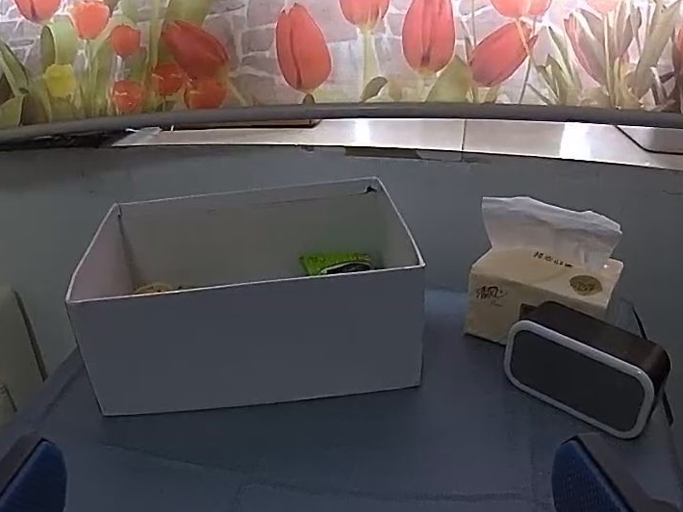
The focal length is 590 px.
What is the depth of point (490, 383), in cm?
50.1
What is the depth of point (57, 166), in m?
0.844
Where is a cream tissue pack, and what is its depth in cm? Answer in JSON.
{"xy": [545, 250], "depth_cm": 51.7}
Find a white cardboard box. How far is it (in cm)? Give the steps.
Position in the image: (246, 333)
Edge pixels: (69, 316), (423, 279)
Span in pixels = sqrt((423 - 69)^2 + (316 - 279)^2) = 356 px
Physical span ≈ 28.2 cm
Distance = focal length * physical span / span in pixels = 590 * 28.2 / 356 = 46.7 cm
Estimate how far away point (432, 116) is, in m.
0.645
